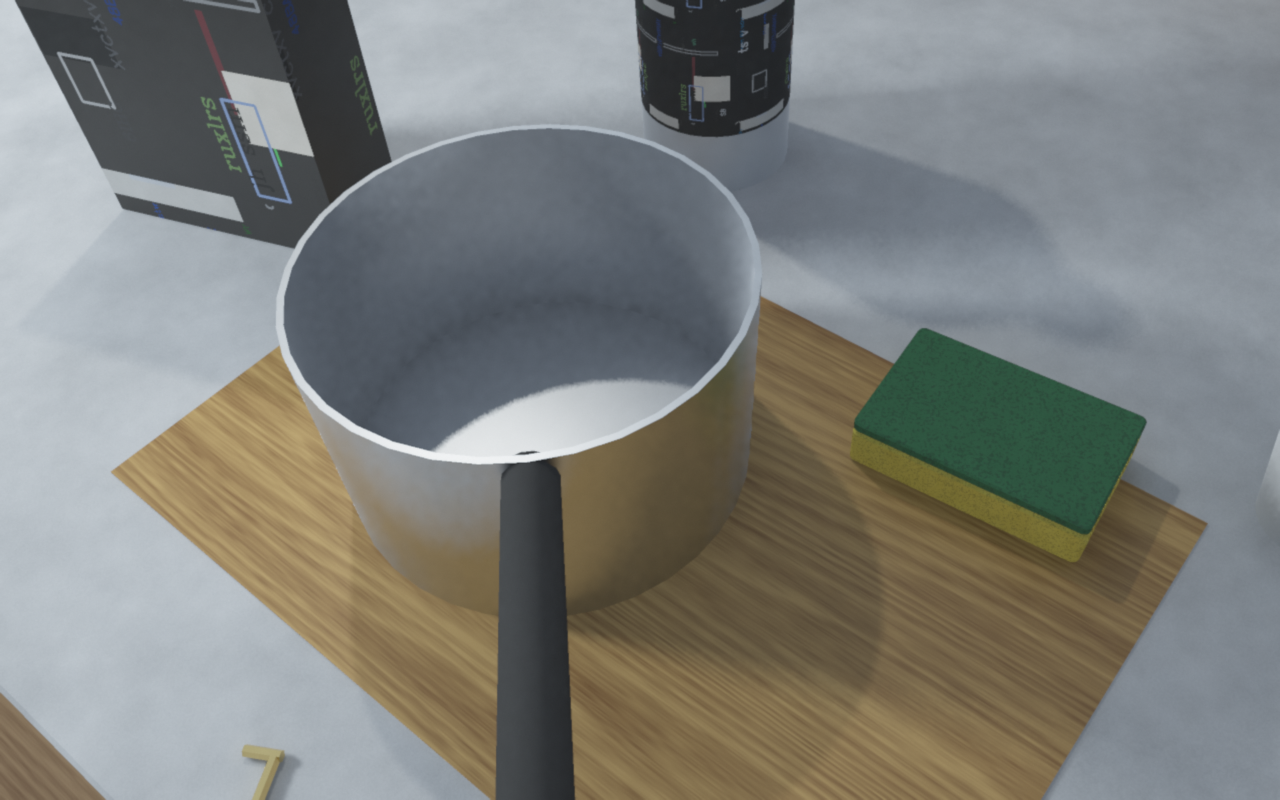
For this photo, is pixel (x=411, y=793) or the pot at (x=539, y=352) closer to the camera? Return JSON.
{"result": "pixel (x=411, y=793)"}
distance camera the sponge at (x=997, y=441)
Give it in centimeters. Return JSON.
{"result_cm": 50.8}
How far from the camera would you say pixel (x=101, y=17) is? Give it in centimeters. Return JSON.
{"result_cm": 57.6}
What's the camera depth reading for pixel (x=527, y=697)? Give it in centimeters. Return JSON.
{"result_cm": 32.7}
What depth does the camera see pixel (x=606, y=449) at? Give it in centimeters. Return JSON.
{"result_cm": 41.2}
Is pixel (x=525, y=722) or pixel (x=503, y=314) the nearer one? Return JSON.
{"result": "pixel (x=525, y=722)"}
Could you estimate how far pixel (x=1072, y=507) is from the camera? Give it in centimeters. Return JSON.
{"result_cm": 48.3}
